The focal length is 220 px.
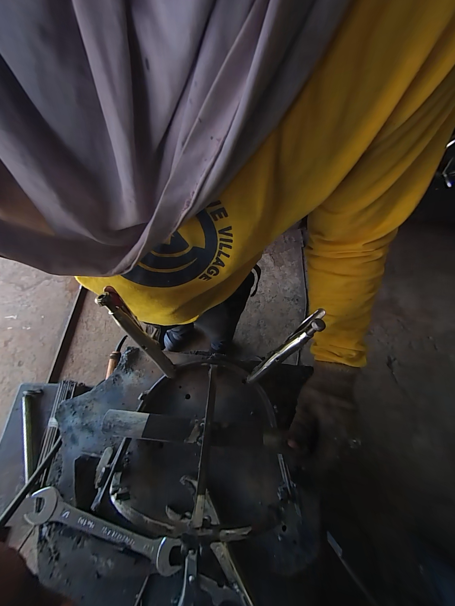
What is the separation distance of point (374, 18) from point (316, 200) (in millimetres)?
107

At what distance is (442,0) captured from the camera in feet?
0.359

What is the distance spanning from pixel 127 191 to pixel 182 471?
14.73 inches

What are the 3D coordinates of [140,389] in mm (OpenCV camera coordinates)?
(-144, 143, 363)

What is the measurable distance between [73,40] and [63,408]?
42.3 cm

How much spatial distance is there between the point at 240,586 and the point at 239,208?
45.1 cm

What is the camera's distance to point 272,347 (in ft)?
4.080

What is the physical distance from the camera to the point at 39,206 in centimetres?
16.1

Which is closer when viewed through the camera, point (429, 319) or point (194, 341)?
point (194, 341)

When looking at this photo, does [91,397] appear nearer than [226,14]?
No

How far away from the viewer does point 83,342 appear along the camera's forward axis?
1203 millimetres

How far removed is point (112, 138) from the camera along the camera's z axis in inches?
5.36

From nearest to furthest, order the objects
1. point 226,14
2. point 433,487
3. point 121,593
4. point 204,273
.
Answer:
point 226,14, point 204,273, point 121,593, point 433,487

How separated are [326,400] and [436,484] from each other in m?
1.326

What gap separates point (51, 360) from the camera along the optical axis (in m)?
1.198

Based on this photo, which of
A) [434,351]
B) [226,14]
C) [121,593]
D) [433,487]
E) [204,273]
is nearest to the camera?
[226,14]

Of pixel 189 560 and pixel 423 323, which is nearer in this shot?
pixel 189 560

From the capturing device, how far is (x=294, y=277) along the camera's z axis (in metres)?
1.422

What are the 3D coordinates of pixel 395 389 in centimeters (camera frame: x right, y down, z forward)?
(90.1, 46.5, 117.3)

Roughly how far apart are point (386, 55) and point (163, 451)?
468 mm

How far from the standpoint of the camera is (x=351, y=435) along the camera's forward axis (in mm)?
288

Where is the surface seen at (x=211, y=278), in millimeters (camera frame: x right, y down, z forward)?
(-20, -31, 277)

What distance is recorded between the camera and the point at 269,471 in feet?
1.086
